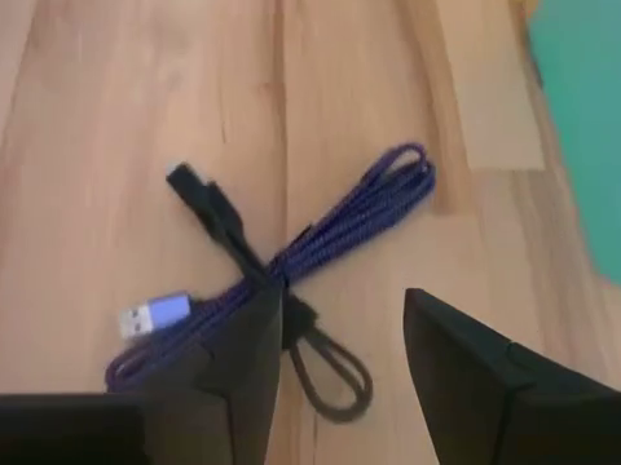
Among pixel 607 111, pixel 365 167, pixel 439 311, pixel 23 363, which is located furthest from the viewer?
pixel 607 111

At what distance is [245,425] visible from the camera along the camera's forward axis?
65 millimetres

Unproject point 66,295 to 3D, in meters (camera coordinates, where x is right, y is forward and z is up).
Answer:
(-0.105, 0.177, -0.027)

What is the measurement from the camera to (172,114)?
0.213 meters

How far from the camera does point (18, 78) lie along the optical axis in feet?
0.704

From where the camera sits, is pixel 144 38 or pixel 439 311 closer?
pixel 439 311

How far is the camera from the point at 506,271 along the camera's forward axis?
195 millimetres

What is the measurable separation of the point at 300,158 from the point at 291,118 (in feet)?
0.079

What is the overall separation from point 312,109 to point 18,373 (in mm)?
178

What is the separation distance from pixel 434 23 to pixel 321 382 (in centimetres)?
21.1

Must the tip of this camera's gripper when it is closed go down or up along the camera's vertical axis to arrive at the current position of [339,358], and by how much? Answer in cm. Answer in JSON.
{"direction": "down", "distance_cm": 3.4}

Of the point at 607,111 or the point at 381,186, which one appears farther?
the point at 607,111

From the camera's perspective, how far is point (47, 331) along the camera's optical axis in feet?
0.564

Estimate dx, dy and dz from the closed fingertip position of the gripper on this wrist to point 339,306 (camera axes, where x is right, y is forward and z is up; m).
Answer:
(0.003, 0.075, -0.014)

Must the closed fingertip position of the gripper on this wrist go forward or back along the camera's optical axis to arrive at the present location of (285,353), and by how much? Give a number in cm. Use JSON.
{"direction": "forward", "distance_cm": 6.7}

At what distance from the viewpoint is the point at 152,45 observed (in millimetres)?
227

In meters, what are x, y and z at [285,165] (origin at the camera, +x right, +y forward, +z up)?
(-0.012, 0.207, 0.033)

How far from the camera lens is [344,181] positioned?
206 mm

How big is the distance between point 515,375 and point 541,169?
0.184 metres

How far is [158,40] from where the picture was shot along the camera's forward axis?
0.229 metres

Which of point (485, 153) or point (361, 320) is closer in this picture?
point (361, 320)

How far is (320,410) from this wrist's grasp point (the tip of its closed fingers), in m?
0.080

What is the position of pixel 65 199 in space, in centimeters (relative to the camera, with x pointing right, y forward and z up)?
(-11.4, 19.3, 1.5)

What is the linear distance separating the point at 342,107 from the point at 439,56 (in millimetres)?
68

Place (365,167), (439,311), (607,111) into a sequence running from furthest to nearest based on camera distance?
(607,111) > (365,167) > (439,311)

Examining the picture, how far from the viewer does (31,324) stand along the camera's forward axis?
6.78 inches

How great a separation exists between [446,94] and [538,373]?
195 millimetres
